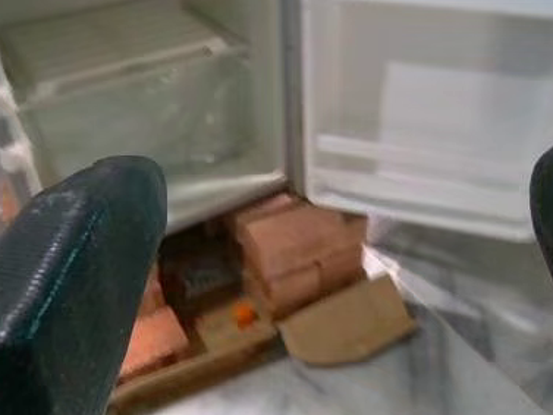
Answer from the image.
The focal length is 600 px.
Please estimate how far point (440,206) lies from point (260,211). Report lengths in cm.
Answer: 31.8 cm.
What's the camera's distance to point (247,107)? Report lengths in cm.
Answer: 102.1 cm.
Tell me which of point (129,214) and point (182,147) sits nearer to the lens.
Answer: Point (129,214).
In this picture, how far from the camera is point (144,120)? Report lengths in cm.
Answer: 93.1 cm.
